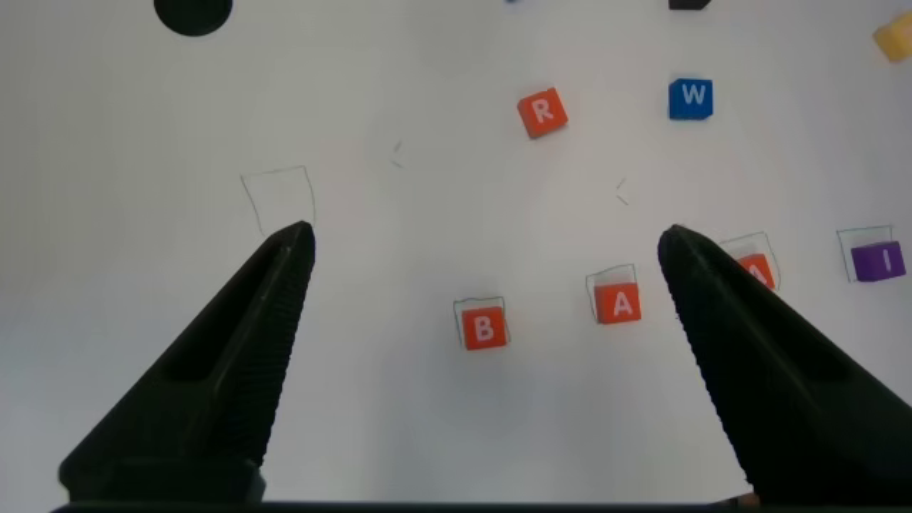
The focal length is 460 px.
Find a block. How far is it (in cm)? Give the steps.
Pixel: (543, 114)
Endpoints: (523, 121), (562, 104)
Size in pixels = √((562 − 523)² + (121 − 104)²) = 43 px
Physical size ≈ 3.4 cm
Depth = focal length × physical size / size in pixels = 460 × 3.4 / 43 = 36.4 cm
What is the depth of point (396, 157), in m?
0.363
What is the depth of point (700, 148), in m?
0.386
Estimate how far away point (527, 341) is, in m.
0.365
